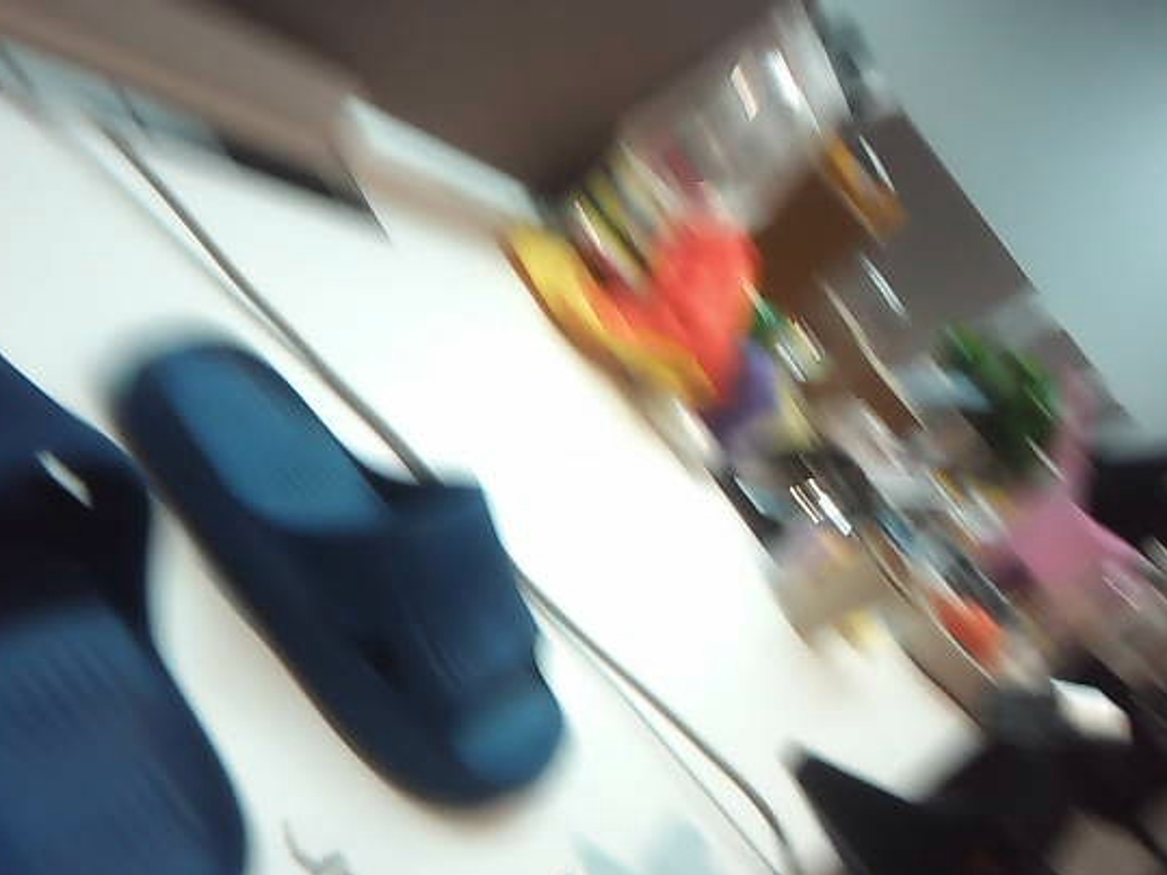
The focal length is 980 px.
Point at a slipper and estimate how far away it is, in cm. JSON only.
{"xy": [373, 579], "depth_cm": 40.1}
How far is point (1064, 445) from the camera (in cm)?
135.4
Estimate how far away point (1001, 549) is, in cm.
122.1
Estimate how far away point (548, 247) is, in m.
0.940
